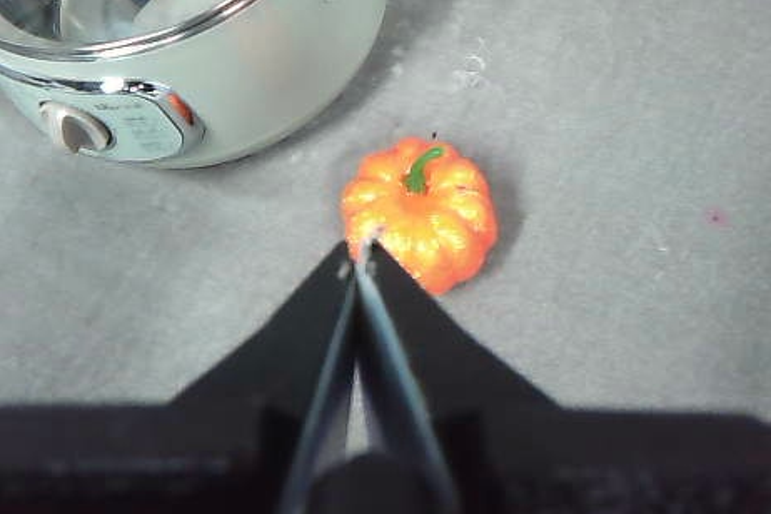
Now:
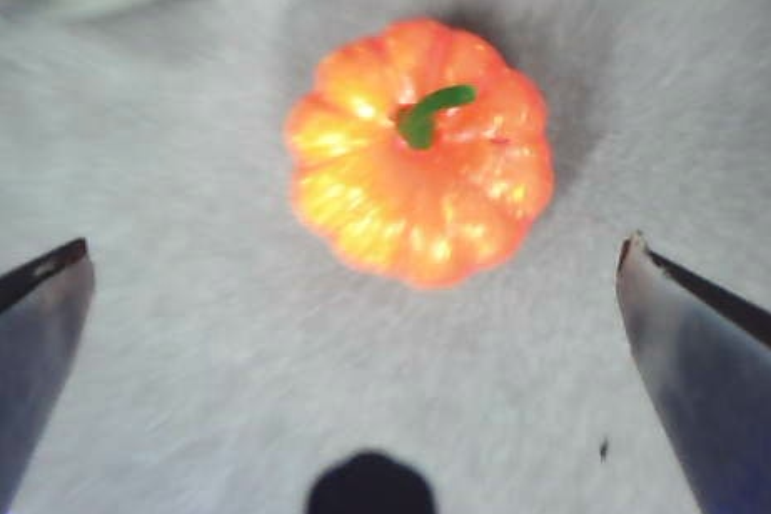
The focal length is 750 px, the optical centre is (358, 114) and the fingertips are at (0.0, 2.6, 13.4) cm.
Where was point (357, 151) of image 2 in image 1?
[382, 197]
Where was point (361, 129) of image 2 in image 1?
[383, 187]
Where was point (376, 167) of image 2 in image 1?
[393, 205]
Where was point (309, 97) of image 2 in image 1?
[355, 179]
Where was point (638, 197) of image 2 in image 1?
[552, 249]
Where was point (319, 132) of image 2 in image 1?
[360, 192]
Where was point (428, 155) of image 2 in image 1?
[421, 196]
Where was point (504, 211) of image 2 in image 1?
[467, 224]
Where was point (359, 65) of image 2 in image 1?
[382, 157]
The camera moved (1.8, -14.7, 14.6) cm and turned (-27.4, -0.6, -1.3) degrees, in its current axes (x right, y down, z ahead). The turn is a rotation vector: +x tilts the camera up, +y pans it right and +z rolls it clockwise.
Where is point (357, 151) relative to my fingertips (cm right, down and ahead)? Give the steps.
Match in image 1: (382, 197)
Lens distortion: small
Corrected for the turn = (382, 197) rotated by (27.4, 0.6, 1.3) degrees = (394, -175)
Disparity in y = -175 − 151 = -326 px
Pixels from centre = -175 − 114 = -289 px
Depth = (focal length × move down − pixels from centre × move ahead) ÷ disparity = (750 × (-14.7) − (-289) × 14.6) ÷ (-326) = (-11025 − (-4219.4)) ÷ (-326) = -6805.6 ÷ (-326) = 20.9 cm
Right of the camera = (x − centre x) × depth ÷ focal length = (357 − 358) × 20.9 ÷ 750 = 0.0 cm
Down from the camera = (y − centre y) × depth ÷ focal length = (151 − 114) × 20.9 ÷ 750 = 1.0 cm
From the fingertips = (right, down, depth) − fingertips = (0.0, 1.0, 20.9) − (0.0, 2.6, 13.4) = (0.0, -1.6, 7.5) cm
If I closed now, would that point be between the fingertips? no
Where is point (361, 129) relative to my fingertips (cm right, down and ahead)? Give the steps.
Match in image 1: (383, 187)
Lens distortion: small
Corrected for the turn = (383, 187) rotated by (27.4, 0.6, 1.3) degrees = (396, -186)
Disparity in y = -186 − 129 = -315 px
Pixels from centre = -186 − 114 = -300 px
Depth = (focal length × move down − pixels from centre × move ahead) ÷ disparity = (750 × (-14.7) − (-300) × 14.6) ÷ (-315) = (-11025 − (-4380)) ÷ (-315) = -6645 ÷ (-315) = 21.1 cm
Right of the camera = (x − centre x) × depth ÷ focal length = (361 − 358) × 21.1 ÷ 750 = 0.1 cm
Down from the camera = (y − centre y) × depth ÷ focal length = (129 − 114) × 21.1 ÷ 750 = 0.4 cm
From the fingertips = (right, down, depth) − fingertips = (0.1, 0.4, 21.1) − (0.0, 2.6, 13.4) = (0.1, -2.2, 7.7) cm
If I closed now, would that point be between the fingertips? no
